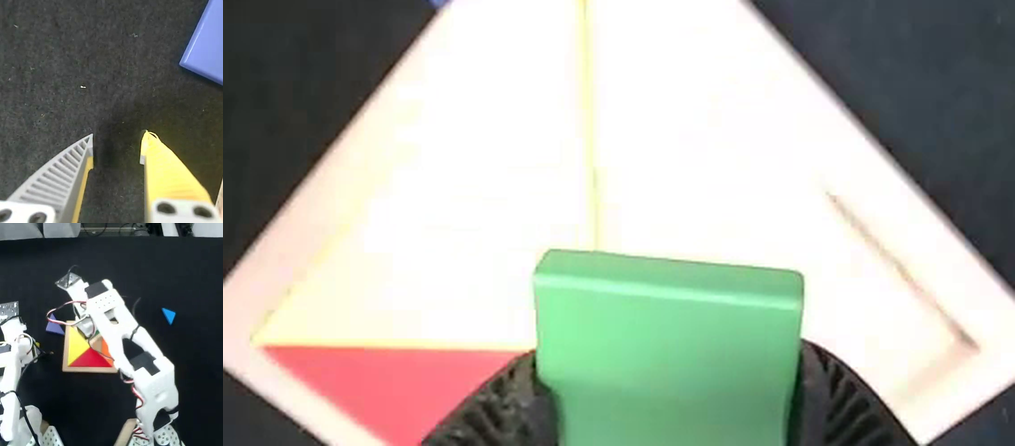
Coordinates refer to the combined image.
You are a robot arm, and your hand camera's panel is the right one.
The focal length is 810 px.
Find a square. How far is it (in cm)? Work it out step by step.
Pixel: (669, 371)
Endpoints: (536, 361), (795, 386)
Apparent size = √((795 − 536)² + (386 − 361)²) = 260 px
Physical size ≈ 3.9 cm
Depth = focal length × physical size ÷ apparent size = 810 × 3.9 ÷ 260 = 12.2 cm
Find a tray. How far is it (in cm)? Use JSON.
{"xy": [726, 121], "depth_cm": 15.1}
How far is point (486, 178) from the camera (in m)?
0.15
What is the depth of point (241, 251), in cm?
16.6
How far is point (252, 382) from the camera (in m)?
0.17
